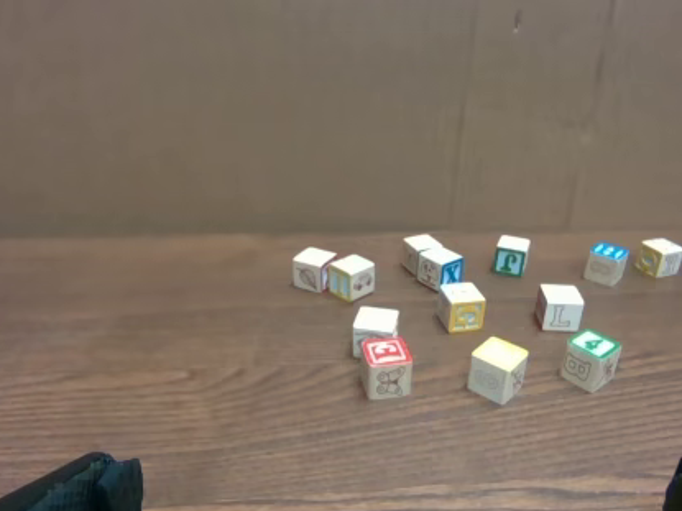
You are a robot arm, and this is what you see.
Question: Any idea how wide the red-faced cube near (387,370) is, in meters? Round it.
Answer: About 0.03 meters.

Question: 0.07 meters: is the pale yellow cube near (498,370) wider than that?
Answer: No.

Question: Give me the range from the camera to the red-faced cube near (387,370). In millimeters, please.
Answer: About 358 millimeters.

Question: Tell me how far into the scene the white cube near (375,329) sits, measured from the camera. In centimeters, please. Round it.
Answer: About 39 centimeters.

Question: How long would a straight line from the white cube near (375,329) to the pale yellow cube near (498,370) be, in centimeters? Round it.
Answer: About 9 centimeters.

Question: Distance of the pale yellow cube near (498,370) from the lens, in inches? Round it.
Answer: About 14 inches.

